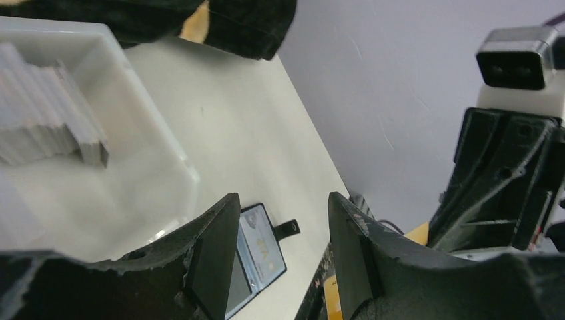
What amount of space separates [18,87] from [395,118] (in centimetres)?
69.4

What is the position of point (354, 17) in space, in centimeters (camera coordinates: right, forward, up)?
(15.7, 66.3, 33.4)

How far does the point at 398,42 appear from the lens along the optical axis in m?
0.648

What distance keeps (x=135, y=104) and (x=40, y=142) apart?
6.7 centimetres

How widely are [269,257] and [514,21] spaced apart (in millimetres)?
646

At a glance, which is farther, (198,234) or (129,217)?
(129,217)

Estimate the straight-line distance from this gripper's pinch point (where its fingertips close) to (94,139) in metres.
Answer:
0.126

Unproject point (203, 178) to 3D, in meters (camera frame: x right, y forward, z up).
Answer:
(-0.101, 0.348, -0.021)

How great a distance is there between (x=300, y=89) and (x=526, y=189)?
2.012ft

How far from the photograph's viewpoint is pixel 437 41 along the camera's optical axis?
61.9 centimetres

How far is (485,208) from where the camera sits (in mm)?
213

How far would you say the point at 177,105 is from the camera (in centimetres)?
35.9

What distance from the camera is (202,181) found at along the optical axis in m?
0.346

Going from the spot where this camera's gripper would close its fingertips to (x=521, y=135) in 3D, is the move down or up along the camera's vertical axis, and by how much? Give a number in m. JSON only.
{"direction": "up", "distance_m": 0.037}

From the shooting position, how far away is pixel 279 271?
0.387m

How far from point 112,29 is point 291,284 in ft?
1.220

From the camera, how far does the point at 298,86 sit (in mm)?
763

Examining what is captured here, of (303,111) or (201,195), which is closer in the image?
(201,195)

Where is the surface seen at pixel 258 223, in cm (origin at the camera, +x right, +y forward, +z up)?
(-3.9, 38.6, -8.4)

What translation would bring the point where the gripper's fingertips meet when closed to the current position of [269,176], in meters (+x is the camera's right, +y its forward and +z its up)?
(-0.027, 0.320, -0.006)

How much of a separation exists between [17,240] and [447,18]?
736mm

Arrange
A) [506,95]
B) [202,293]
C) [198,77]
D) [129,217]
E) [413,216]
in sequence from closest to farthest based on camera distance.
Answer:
[202,293], [506,95], [129,217], [198,77], [413,216]

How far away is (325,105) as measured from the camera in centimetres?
75.7

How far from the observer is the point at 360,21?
0.662 metres

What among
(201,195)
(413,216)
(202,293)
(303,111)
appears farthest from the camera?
(413,216)

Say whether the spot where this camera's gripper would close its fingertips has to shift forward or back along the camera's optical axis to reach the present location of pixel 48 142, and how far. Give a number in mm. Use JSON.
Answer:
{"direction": "forward", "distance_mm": 29}

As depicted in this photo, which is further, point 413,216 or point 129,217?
point 413,216
